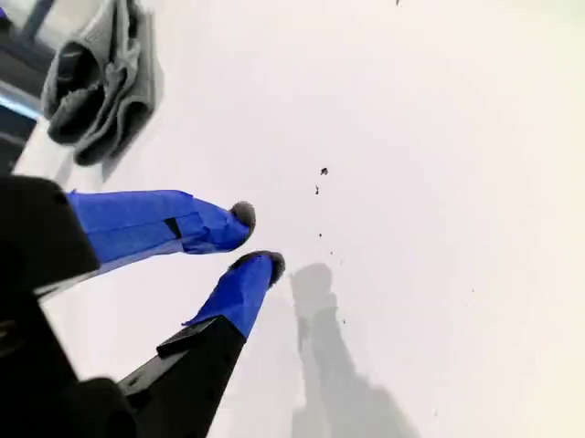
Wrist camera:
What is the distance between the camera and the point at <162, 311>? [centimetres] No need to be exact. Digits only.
20
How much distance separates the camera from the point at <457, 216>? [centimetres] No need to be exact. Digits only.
13
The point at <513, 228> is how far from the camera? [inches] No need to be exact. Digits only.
5
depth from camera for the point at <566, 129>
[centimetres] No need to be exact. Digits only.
12
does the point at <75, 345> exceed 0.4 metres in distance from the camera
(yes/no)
No.
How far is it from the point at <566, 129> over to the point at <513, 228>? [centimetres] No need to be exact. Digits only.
3
